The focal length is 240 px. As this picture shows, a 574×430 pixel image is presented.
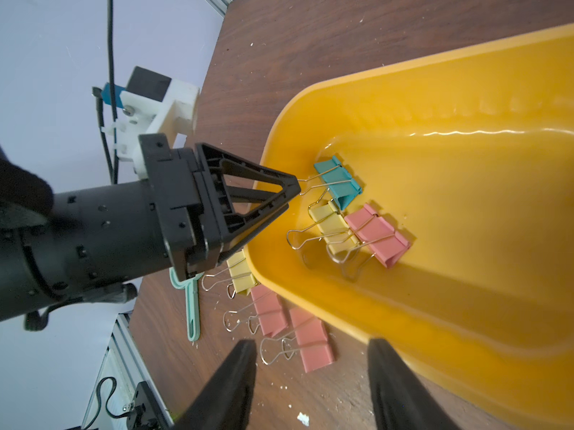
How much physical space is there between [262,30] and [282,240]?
39.4 centimetres

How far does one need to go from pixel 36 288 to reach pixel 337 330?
203mm

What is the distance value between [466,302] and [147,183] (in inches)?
8.63

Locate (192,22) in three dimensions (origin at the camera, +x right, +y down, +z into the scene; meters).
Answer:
(-0.209, -0.401, 0.554)

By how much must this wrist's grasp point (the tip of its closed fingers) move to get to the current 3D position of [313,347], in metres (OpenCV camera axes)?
(0.018, 0.059, 0.119)

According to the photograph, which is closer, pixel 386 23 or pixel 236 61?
pixel 386 23

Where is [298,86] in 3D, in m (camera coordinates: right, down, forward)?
(0.018, -0.168, 0.339)

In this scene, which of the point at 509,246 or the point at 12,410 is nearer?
the point at 509,246

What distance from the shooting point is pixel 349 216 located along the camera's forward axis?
0.213m

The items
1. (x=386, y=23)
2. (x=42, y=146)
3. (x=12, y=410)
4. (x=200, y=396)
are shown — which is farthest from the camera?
(x=12, y=410)

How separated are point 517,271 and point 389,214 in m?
0.089

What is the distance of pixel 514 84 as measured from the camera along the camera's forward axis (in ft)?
0.435

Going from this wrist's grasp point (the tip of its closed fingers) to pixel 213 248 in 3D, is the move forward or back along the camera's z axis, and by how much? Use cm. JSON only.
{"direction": "forward", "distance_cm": 5.3}

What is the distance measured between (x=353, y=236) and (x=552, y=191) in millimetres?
131

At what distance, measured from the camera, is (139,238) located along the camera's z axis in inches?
5.54

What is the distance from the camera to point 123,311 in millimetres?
583

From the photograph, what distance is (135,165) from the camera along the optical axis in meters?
0.161

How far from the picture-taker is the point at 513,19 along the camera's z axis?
0.592ft

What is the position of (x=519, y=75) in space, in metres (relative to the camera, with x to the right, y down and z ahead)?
(0.129, -0.072, 0.127)

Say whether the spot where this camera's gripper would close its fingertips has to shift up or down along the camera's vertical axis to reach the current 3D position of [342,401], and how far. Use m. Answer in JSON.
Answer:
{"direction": "down", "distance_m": 0.095}

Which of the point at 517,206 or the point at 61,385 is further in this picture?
the point at 61,385

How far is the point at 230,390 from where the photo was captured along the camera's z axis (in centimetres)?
6.8

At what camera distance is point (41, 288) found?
0.127 m

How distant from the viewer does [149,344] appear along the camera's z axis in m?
0.452

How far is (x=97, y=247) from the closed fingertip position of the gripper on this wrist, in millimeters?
118

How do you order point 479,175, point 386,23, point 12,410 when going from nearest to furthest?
point 479,175, point 386,23, point 12,410

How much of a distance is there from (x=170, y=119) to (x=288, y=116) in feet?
0.341
